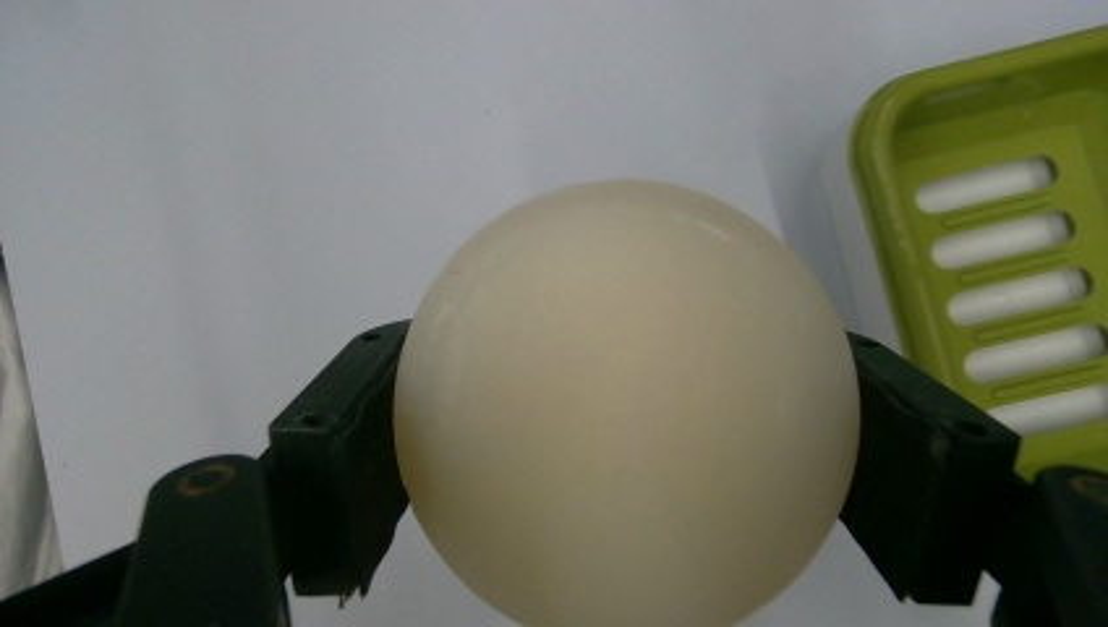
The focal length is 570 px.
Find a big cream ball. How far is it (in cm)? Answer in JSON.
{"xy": [625, 414], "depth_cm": 6.8}
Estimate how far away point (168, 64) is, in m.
0.198
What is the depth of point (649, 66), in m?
0.186
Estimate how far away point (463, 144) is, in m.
0.188
